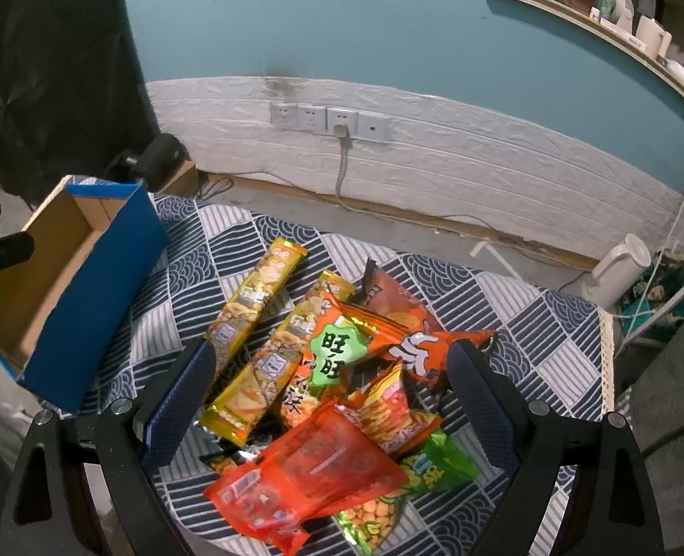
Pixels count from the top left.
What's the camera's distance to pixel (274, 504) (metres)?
0.202
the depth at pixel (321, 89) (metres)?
0.704
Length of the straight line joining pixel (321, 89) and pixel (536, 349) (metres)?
0.755
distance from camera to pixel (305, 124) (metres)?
0.808
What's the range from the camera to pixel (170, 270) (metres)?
0.402
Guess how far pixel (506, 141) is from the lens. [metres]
0.664
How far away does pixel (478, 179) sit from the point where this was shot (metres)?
0.788
